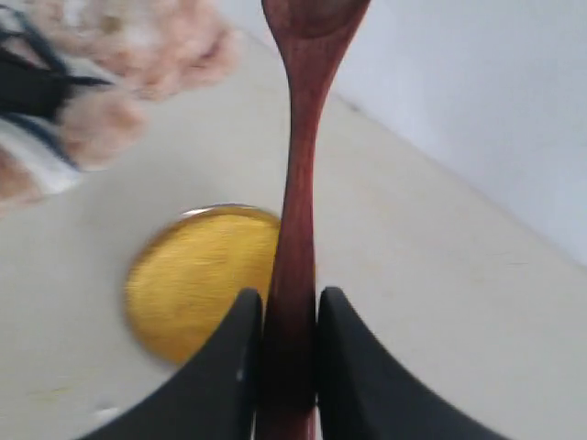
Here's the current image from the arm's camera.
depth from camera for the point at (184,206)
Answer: Looks like 0.470 m.
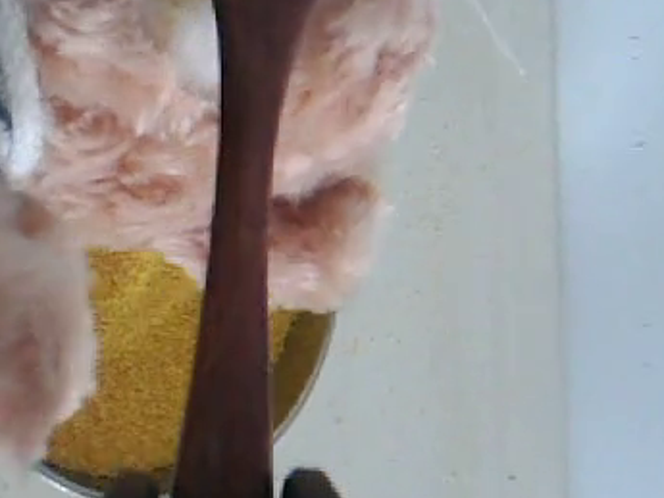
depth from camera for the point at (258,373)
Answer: Looks like 0.104 m.
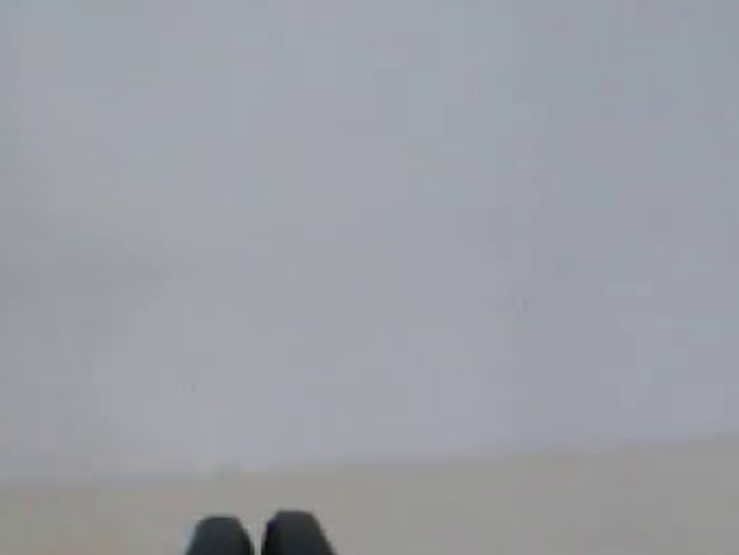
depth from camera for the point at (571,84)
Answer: Looks like 0.621 m.
